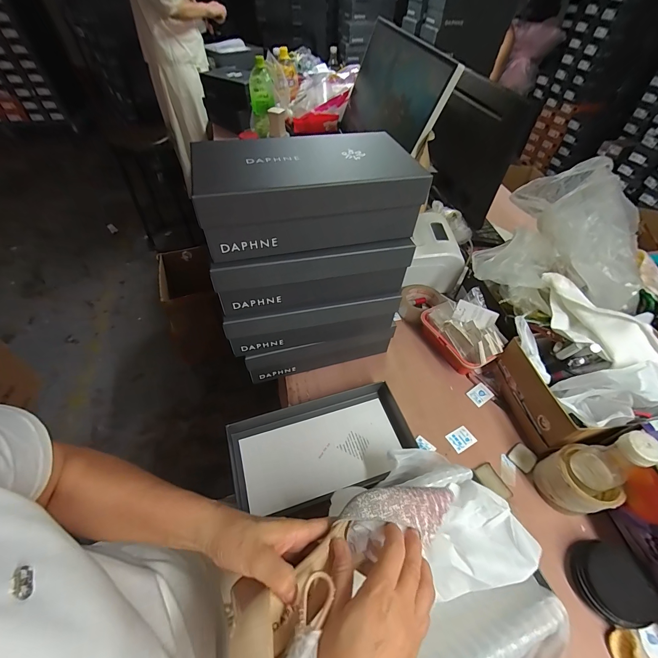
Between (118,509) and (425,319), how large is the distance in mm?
604

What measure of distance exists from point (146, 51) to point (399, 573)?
1.766 meters

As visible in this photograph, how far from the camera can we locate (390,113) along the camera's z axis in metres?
0.877

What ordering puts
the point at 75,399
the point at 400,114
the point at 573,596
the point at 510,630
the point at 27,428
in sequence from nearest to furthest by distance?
the point at 27,428 → the point at 510,630 → the point at 573,596 → the point at 400,114 → the point at 75,399

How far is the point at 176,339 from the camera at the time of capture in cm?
139.4

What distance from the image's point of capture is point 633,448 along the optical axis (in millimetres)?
390

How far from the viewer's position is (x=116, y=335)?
4.896 feet

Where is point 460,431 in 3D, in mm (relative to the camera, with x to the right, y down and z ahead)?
(245, 190, 583)

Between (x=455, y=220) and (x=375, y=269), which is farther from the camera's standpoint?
(x=455, y=220)

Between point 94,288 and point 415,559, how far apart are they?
1913mm

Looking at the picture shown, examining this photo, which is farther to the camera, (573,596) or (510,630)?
(573,596)

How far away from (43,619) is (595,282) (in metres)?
0.832

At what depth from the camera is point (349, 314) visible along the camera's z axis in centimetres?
54.2

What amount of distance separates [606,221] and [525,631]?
2.200 feet

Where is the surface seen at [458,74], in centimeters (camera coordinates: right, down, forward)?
(26.6, -52.1, 64.3)

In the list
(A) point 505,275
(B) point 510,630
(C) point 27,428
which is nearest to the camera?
(C) point 27,428

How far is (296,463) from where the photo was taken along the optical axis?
539 mm

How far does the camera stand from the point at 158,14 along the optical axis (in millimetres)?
1139

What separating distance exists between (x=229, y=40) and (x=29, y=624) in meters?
2.217

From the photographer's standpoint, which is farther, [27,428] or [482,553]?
[482,553]

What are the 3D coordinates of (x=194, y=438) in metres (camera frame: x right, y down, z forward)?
(-0.558, 0.455, 1.305)

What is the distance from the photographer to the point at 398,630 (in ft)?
0.813

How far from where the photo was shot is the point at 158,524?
31.7 cm
